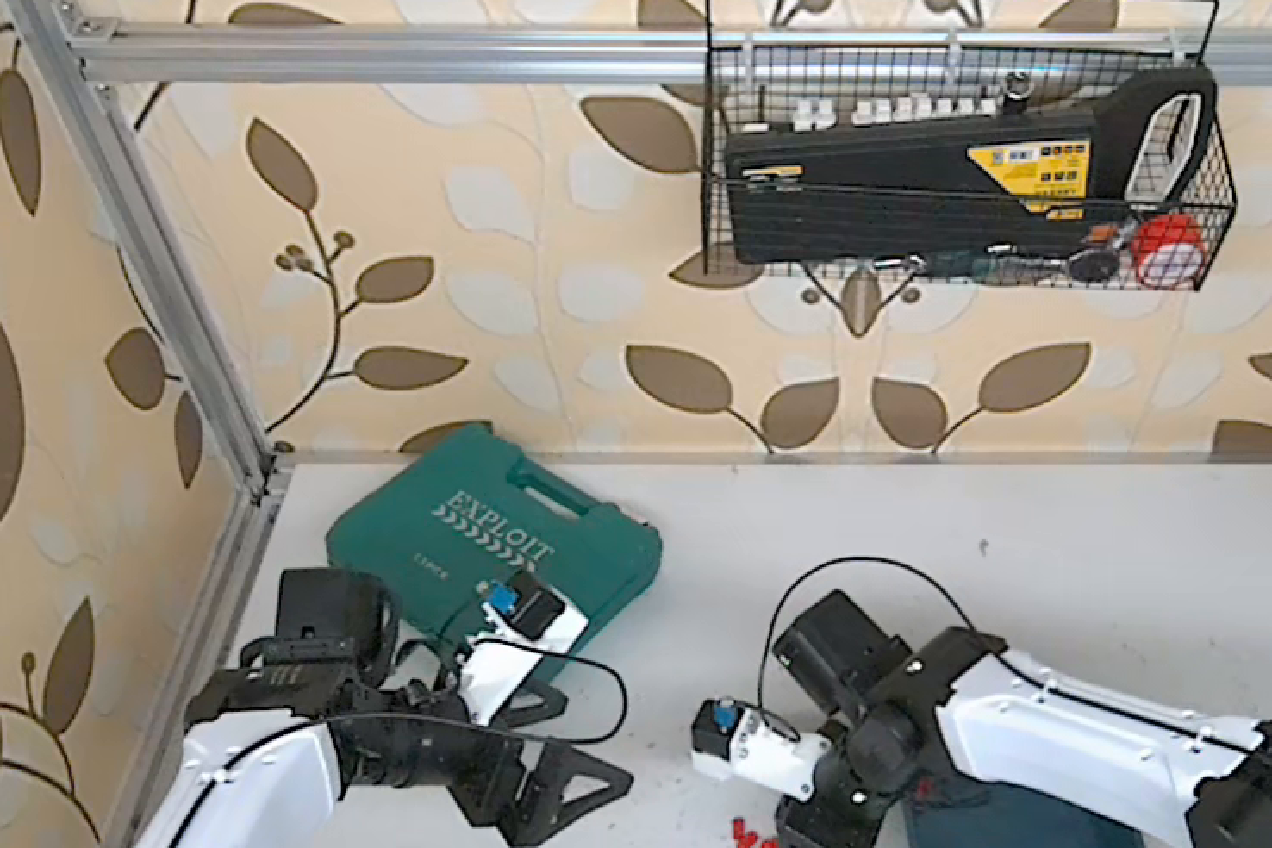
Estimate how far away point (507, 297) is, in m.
1.12
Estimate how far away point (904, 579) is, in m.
0.82
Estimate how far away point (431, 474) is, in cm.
115.6
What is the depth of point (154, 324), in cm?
111.0
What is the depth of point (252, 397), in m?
1.22
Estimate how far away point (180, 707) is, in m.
1.11
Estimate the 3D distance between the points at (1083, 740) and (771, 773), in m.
0.28
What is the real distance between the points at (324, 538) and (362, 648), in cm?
42.0
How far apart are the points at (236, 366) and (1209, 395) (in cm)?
91.9
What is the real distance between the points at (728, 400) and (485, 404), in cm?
23.2
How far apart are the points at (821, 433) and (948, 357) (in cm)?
14.8
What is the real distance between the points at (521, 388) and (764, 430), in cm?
23.6
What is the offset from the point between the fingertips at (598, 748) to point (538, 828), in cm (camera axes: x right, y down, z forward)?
-2.3, 3.5, -9.3
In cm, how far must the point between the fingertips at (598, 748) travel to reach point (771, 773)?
11.7
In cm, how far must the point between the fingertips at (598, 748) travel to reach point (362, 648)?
18.3
